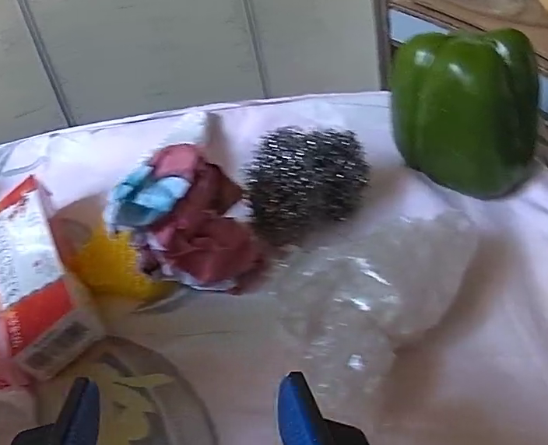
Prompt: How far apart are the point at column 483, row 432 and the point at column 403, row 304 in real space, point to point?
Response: 57 mm

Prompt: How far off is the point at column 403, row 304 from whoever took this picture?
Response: 162 mm

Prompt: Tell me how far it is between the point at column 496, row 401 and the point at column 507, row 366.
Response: 16 mm

